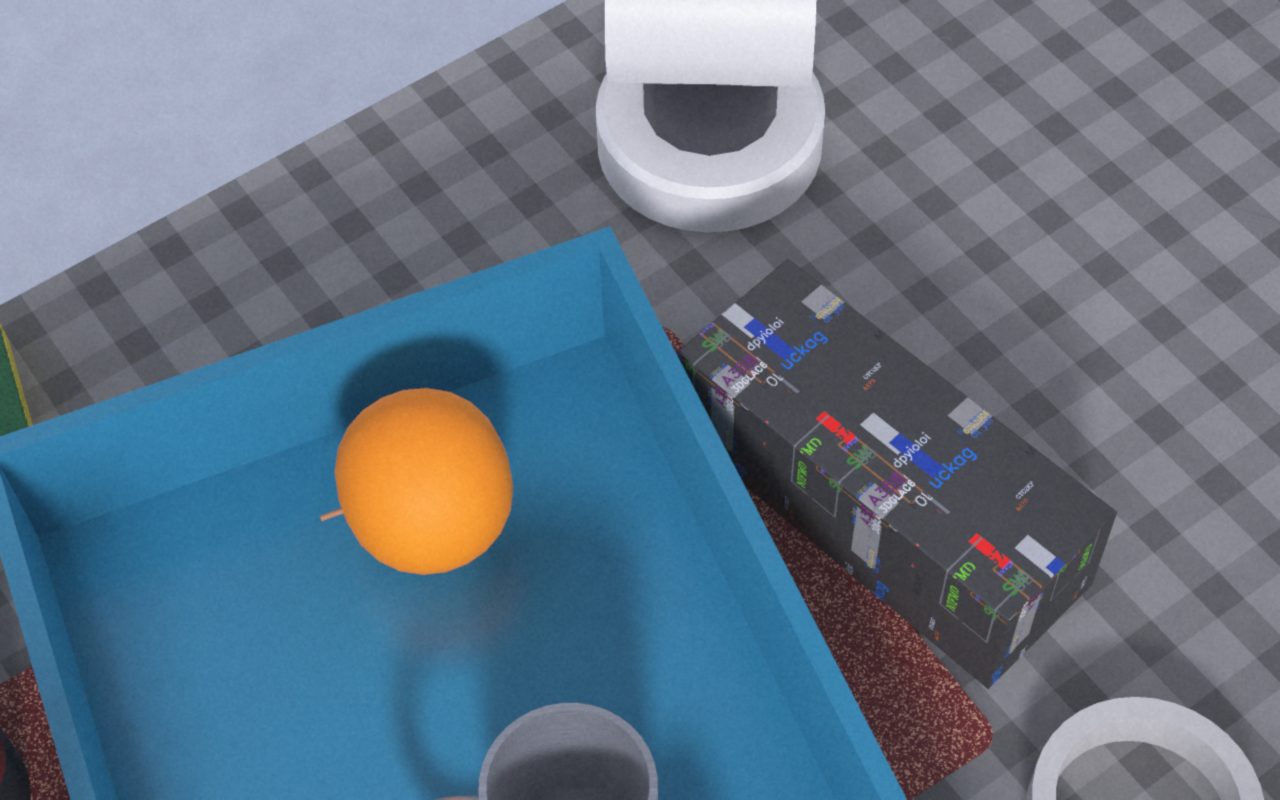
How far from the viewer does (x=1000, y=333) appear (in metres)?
1.02

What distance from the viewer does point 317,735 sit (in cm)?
91.4

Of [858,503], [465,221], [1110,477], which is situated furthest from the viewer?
[465,221]

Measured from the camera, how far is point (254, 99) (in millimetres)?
1957

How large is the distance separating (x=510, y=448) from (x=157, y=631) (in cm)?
18.1

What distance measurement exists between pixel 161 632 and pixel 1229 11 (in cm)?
64.6

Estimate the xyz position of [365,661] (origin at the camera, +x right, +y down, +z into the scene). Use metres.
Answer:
(-0.122, 0.116, 0.932)

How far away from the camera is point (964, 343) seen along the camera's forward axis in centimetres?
102.1

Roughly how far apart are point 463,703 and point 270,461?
0.516 ft

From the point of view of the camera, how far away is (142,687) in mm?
927

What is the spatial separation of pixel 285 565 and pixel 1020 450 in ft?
1.09

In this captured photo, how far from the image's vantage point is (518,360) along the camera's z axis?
3.316 feet

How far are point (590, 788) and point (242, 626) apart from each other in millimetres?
176

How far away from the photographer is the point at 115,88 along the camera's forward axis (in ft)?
6.46

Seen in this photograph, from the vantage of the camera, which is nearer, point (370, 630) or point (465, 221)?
point (370, 630)

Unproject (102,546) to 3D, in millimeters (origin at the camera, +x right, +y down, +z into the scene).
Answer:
(-247, 67, 966)

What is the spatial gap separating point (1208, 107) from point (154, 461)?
0.57 metres

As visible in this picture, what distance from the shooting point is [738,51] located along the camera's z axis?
96.4cm

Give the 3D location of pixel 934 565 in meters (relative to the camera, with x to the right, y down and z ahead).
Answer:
(0.123, 0.069, 0.882)

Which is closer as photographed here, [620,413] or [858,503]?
[858,503]

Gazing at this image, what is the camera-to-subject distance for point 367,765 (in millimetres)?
906

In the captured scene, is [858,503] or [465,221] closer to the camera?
[858,503]

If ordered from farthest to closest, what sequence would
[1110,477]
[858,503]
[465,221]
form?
[465,221] > [1110,477] > [858,503]
